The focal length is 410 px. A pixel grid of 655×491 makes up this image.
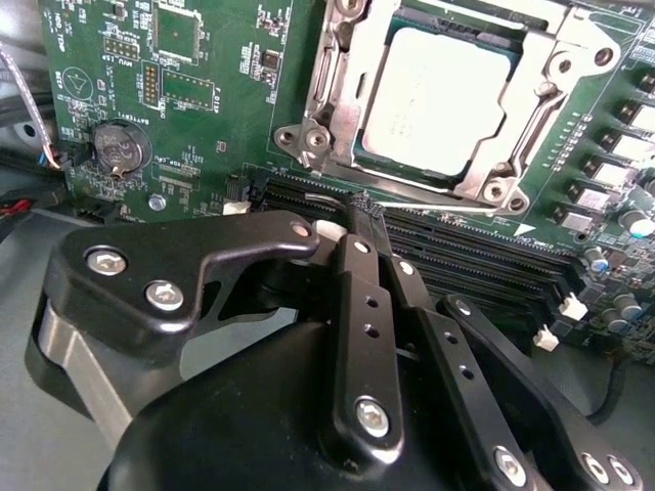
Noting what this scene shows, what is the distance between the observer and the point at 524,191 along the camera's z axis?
15.7 cm

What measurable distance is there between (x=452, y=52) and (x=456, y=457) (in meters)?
0.11

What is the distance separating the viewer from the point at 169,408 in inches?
2.31

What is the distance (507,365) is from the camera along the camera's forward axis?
10.0cm

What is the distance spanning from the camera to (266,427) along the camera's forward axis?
0.205ft

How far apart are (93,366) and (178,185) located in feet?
0.40

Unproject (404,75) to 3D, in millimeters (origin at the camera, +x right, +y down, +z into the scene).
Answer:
(26, -55, 132)

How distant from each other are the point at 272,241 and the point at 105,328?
44 mm

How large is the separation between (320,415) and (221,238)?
0.05m

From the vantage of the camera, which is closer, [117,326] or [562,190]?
[117,326]

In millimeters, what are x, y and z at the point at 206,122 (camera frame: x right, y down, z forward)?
(-47, -48, 159)

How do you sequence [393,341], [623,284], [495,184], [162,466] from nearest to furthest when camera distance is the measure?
[162,466] < [393,341] < [495,184] < [623,284]

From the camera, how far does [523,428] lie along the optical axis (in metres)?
0.09

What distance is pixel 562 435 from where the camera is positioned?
82mm

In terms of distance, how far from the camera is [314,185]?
0.17 m

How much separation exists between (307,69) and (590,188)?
0.11 metres

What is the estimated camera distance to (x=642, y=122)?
131 millimetres

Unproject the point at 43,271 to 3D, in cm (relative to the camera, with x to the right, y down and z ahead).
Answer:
(-11.5, 1.2, 16.3)

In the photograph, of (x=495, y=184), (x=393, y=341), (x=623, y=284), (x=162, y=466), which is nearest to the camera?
(x=162, y=466)

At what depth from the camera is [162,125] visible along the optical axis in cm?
16.3

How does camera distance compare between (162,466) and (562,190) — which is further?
(562,190)

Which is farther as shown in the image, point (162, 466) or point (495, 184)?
point (495, 184)

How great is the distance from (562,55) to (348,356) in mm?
117
